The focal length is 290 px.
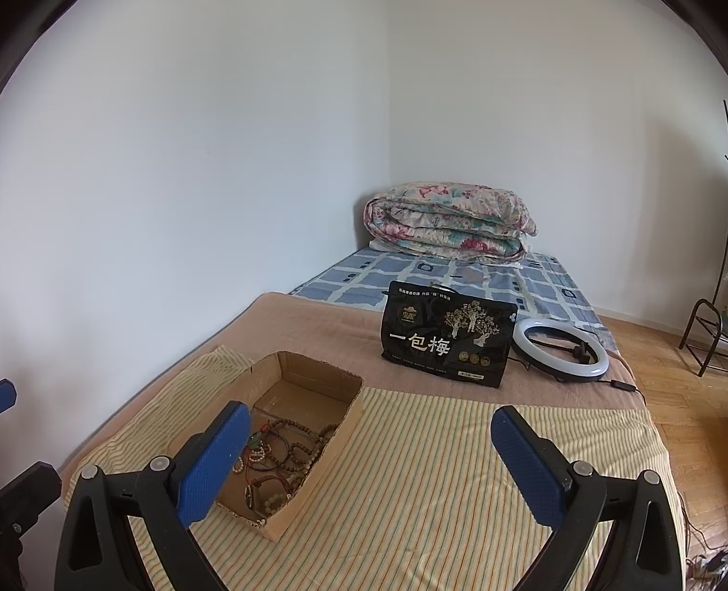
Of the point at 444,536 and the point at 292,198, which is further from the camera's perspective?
the point at 292,198

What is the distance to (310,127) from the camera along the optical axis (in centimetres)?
84.1

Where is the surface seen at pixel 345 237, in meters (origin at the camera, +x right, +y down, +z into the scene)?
(-0.079, -0.246, 1.221)

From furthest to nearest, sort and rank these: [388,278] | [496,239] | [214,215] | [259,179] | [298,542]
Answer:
1. [496,239]
2. [388,278]
3. [259,179]
4. [214,215]
5. [298,542]

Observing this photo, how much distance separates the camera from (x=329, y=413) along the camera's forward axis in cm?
41.0

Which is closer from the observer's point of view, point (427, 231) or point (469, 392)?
point (469, 392)

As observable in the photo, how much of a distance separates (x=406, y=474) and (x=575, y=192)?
1679 mm

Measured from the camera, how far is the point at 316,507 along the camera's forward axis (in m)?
0.270

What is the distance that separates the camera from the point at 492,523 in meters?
0.232

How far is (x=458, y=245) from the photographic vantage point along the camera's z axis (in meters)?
1.178

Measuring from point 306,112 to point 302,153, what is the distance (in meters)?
0.150

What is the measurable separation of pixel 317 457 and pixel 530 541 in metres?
0.294

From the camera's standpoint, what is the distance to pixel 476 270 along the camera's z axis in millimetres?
1088

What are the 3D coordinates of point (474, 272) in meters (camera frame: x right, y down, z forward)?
(0.425, -0.093, 1.063)

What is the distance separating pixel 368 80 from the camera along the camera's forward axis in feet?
3.716

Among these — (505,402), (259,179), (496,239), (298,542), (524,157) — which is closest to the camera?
(298,542)

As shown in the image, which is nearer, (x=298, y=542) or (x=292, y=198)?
(x=298, y=542)

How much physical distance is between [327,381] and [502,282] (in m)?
0.797

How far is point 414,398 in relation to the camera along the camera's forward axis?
44.0cm

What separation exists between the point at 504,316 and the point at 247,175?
2.152 ft

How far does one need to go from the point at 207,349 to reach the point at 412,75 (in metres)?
1.715

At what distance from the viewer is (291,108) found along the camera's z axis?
0.725m

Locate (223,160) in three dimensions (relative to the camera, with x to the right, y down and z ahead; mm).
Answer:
(-322, -316, 563)
